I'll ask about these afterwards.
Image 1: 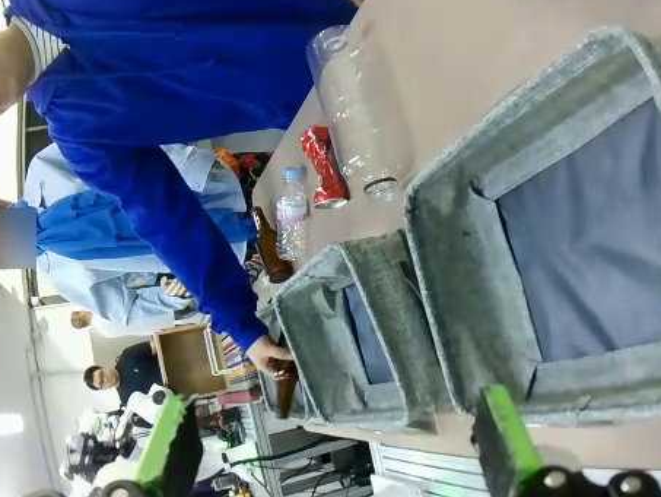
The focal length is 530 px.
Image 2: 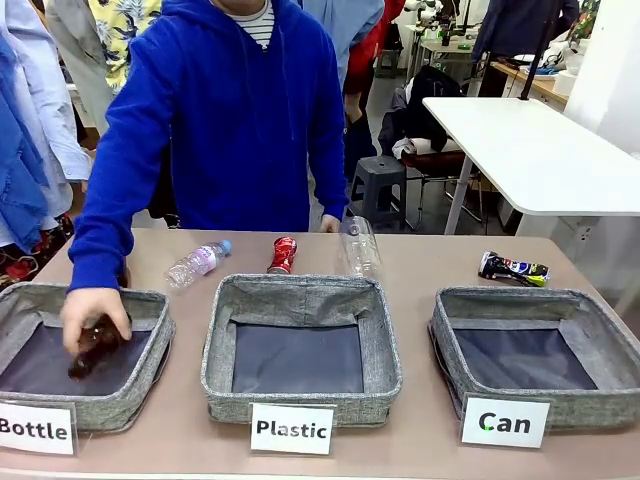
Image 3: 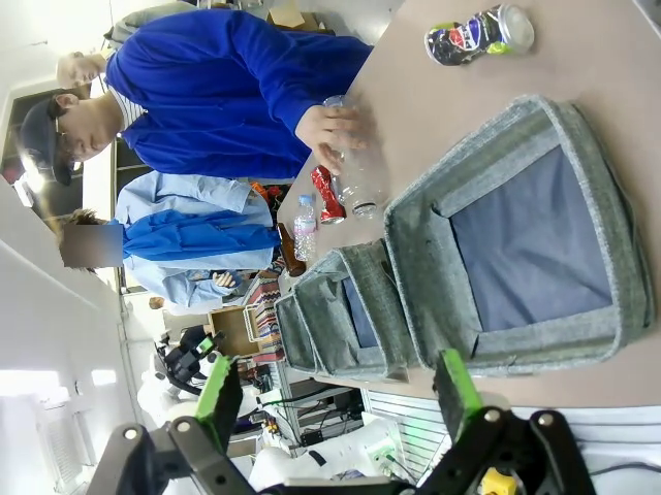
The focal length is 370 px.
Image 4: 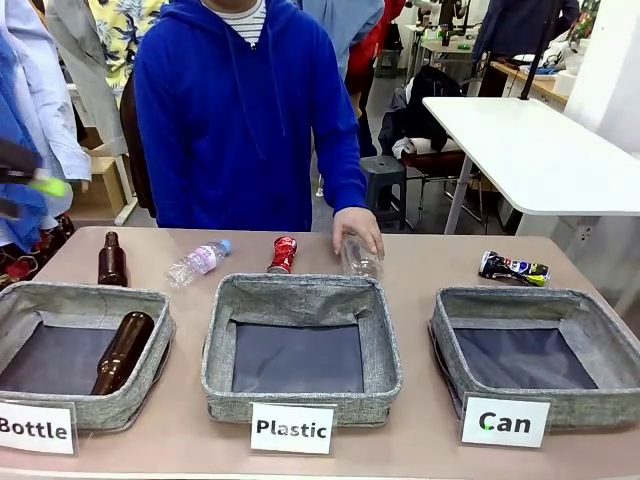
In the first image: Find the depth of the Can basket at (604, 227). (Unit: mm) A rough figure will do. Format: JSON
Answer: {"answer_mm": 366}
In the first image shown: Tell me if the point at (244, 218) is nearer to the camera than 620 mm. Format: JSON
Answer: {"answer": false}
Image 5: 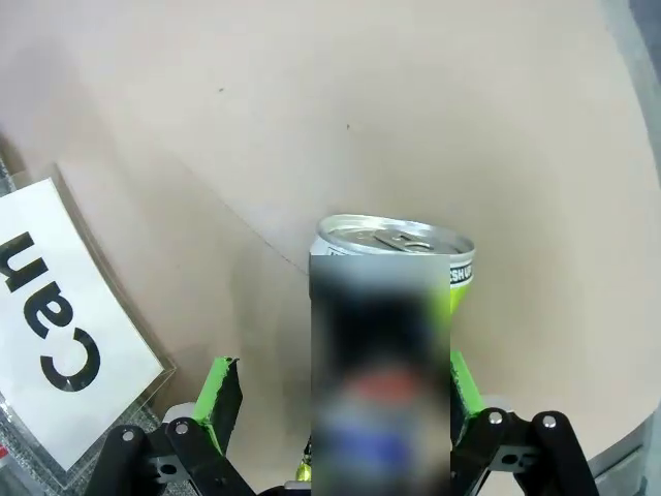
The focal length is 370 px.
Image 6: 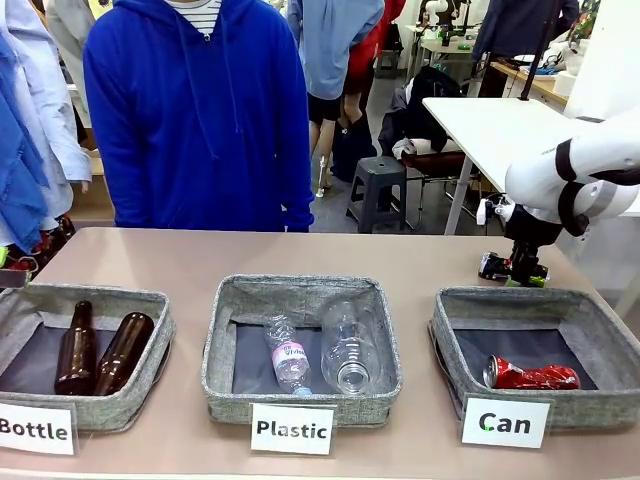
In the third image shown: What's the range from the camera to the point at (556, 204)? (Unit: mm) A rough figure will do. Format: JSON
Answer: {"answer_mm": 320}
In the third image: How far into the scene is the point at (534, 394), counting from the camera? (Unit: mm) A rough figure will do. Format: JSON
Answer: {"answer_mm": 377}
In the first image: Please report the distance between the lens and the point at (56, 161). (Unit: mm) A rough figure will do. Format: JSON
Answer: {"answer_mm": 1267}
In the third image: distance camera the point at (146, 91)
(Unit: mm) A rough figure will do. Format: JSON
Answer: {"answer_mm": 717}
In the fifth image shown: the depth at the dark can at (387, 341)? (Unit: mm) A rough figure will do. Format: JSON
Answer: {"answer_mm": 95}
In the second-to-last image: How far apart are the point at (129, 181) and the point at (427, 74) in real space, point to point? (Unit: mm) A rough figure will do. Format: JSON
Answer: {"answer_mm": 135}
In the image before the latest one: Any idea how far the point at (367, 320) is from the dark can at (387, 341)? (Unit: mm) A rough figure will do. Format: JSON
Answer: {"answer_mm": 8}
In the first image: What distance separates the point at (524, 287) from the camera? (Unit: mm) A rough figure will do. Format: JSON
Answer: {"answer_mm": 462}
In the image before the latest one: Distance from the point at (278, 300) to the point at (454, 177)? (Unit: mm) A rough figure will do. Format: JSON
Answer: {"answer_mm": 92}
